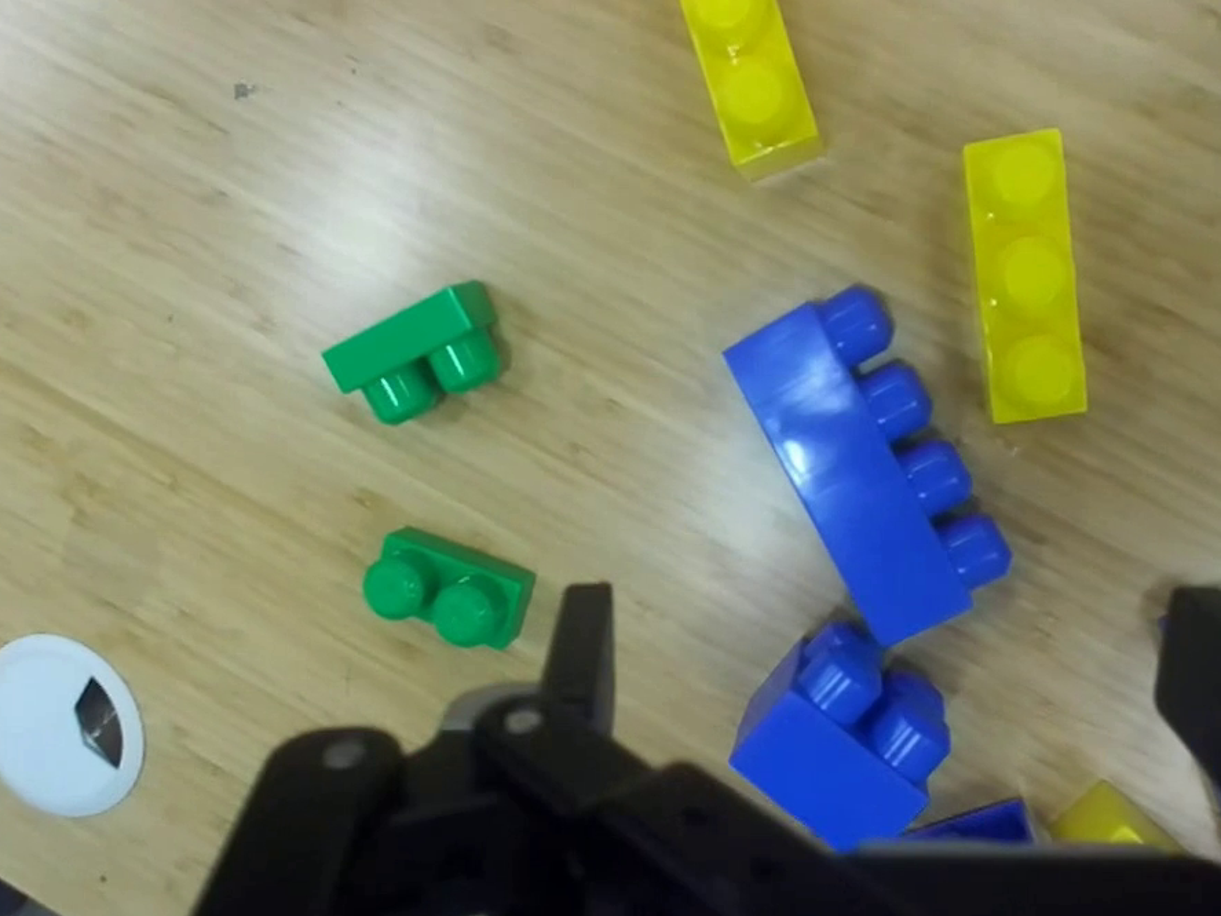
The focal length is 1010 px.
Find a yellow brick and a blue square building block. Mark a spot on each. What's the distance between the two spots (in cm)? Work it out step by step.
Yellow brick: at (757, 59), depth ≈ 33.8 cm
Blue square building block: at (844, 734), depth ≈ 34.8 cm
Difference in the image plane ≈ 23.0 cm
Depth difference = 34.8 - 33.8 = 1.0 cm
Total distance = √(difference in the image plane² + depth difference²) = √(23.0² + 1.0²) = 23.0 cm
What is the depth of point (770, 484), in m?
0.41
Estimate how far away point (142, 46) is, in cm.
42.2
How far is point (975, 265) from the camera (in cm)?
37.8
